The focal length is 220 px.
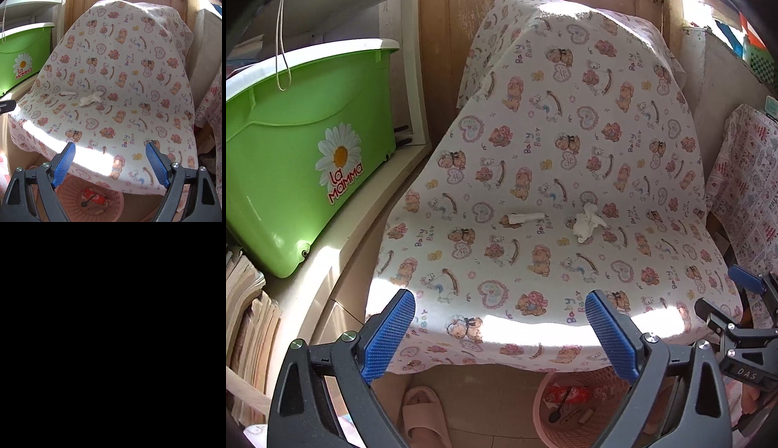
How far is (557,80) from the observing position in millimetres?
243

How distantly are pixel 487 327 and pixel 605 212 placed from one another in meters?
0.258

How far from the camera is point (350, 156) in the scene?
28.8 cm

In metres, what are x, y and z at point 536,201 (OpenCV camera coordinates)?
(0.053, -0.035, 0.322)

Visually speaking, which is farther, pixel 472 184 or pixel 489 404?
pixel 489 404

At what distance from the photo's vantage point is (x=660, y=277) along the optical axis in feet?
0.761

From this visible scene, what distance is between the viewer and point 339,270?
9.18 inches

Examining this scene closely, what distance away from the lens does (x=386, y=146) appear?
0.408 m

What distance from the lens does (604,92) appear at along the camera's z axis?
9.47 inches

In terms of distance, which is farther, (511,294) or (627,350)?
(511,294)

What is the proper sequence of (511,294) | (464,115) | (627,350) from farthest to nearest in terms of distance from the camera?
(464,115)
(511,294)
(627,350)

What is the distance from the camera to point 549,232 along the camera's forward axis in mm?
296

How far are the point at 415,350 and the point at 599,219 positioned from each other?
344 mm

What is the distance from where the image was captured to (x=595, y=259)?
261mm

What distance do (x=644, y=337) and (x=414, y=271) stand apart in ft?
0.804

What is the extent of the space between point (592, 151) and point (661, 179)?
0.161 m

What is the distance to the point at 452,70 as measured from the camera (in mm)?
499

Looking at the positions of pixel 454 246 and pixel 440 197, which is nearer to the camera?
pixel 454 246

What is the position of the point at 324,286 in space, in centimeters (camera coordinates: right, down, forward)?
(-23.2, 7.9, 20.2)

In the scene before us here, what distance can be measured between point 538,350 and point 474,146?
25.4cm

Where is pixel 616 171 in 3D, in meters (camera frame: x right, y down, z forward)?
(0.183, -0.085, 0.302)

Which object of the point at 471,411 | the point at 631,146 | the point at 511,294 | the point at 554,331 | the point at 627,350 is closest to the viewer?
the point at 627,350

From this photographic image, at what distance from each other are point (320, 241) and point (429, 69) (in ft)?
1.807
